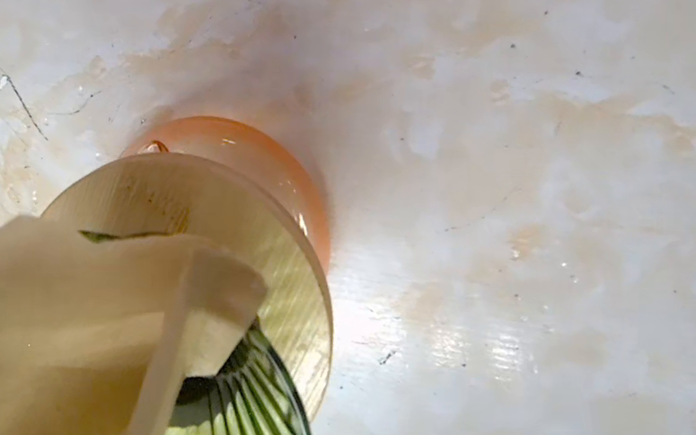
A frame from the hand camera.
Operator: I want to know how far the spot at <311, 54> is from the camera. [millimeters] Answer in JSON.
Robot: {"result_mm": 250}
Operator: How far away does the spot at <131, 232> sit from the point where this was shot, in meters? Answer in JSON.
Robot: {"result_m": 0.167}
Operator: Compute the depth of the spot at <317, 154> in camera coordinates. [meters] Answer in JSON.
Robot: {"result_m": 0.262}
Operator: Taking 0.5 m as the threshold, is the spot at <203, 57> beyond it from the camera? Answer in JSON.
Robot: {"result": false}
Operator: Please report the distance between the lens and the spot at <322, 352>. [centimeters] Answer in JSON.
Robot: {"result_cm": 17.6}
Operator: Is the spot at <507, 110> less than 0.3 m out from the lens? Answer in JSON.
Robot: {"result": true}
